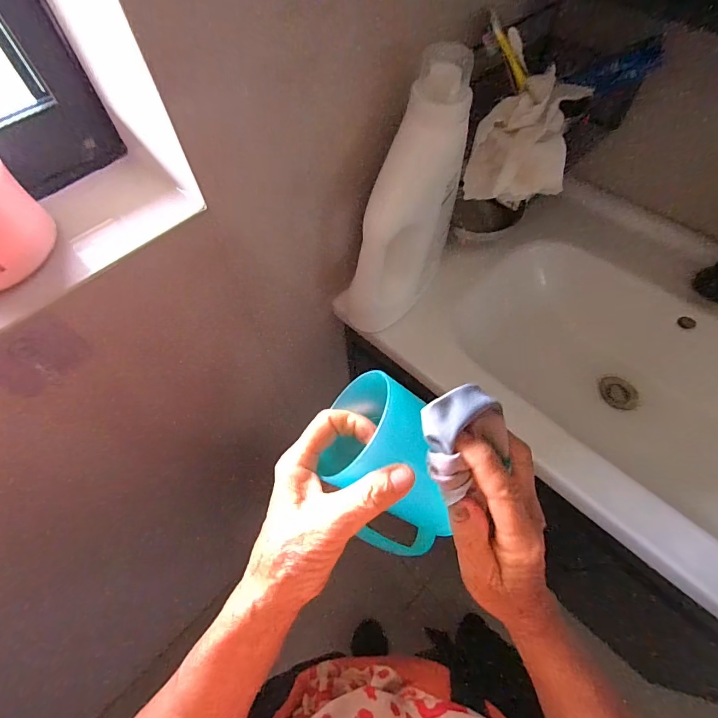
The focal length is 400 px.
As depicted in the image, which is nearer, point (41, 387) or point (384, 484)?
point (384, 484)

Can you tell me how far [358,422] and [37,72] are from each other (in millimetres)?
382

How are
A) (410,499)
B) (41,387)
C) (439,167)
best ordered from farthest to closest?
(439,167) → (41,387) → (410,499)

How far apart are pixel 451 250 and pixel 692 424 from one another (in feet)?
1.514

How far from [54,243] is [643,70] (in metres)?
0.686

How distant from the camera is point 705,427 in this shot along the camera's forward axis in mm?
609

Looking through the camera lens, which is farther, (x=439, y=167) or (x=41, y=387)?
(x=439, y=167)

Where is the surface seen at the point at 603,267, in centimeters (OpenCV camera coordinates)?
(39.6, -14.8, 65.2)

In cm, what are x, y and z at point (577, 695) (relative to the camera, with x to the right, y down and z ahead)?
(13.9, 21.5, 25.7)

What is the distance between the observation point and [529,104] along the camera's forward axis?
45.8cm

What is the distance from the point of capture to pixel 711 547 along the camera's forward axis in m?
0.431

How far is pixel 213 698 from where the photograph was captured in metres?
0.225

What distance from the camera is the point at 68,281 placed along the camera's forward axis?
32.6 centimetres

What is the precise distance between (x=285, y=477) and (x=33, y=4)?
0.400 metres

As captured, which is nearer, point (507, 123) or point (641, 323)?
point (507, 123)

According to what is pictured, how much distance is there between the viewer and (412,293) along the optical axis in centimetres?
55.9

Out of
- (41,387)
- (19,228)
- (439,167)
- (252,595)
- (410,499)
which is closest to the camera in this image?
(252,595)

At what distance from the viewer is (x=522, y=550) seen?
9.21 inches

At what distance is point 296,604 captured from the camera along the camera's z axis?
0.235m

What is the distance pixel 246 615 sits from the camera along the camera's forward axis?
0.726 ft

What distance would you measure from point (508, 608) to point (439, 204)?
392mm

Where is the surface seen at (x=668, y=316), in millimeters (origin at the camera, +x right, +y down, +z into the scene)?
(474, -65, 617)

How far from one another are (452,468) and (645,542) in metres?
0.358
